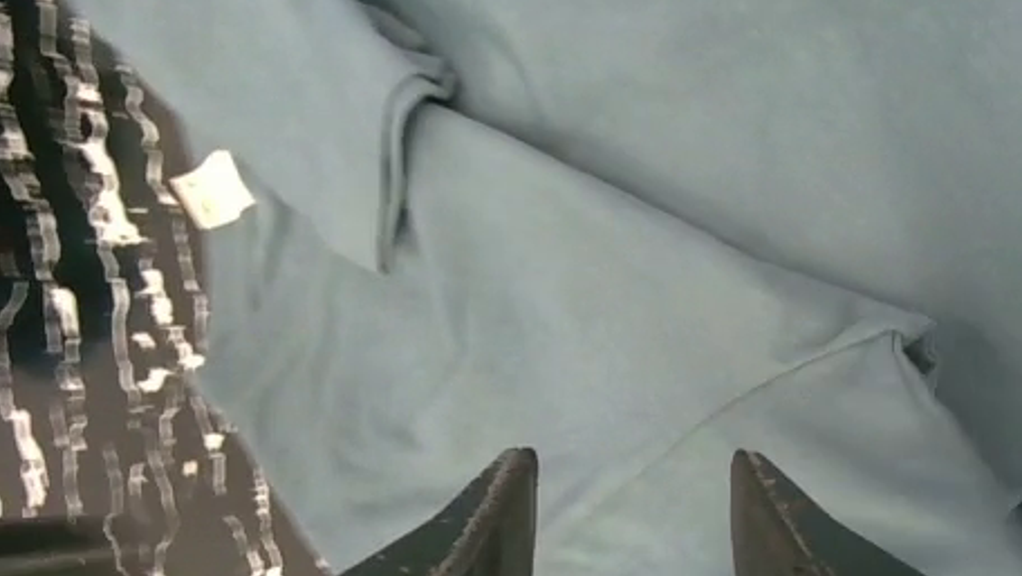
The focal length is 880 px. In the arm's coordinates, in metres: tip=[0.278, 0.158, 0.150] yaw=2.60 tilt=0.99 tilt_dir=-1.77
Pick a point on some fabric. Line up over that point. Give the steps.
Fabric: pixel (648, 137)
Where the gripper would land: (843, 437)
Offset right in the picture ≈ -0.064 m
Offset up in the picture ≈ 0.103 m
Picture right, in the arm's axes = (cos(yaw), sin(yaw)) = (cos(2.60), sin(2.60)) = (-0.857, 0.516)
Picture up, in the arm's axes = (-sin(yaw), cos(yaw)) = (-0.516, -0.857)
Move = offset right × picture right + offset up × picture up = -0.064 × (-0.857, 0.516) + 0.103 × (-0.516, -0.857) = (0.002, -0.121) m
Goal = tip + move = (0.278, 0.158) + (0.002, -0.121) = (0.280, 0.037) m
Length of the move = √(0.002² + (-0.121)²) = 0.121 m
Lined up to begin with (within 0.02 m)? 0.121 ≥ 0.02, so no
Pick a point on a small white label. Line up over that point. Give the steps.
Small white label: pixel (211, 193)
Where the gripper would land: (843, 437)
Offset right in the picture ≈ -0.284 m
Offset up in the picture ≈ 0.107 m
Picture right, in the arm's axes = (cos(yaw), sin(yaw)) = (cos(2.60), sin(2.60)) = (-0.857, 0.516)
Picture up, in the arm's axes = (-sin(yaw), cos(yaw)) = (-0.516, -0.857)
Move = offset right × picture right + offset up × picture up = -0.284 × (-0.857, 0.516) + 0.107 × (-0.516, -0.857) = (0.188, -0.238) m
Goal = tip + move = (0.278, 0.158) + (0.188, -0.238) = (0.466, -0.080) m
Length of the move = √(0.188² + (-0.238)²) = 0.303 m
Lined up to begin with (within 0.02 m)? 0.303 ≥ 0.02, so no
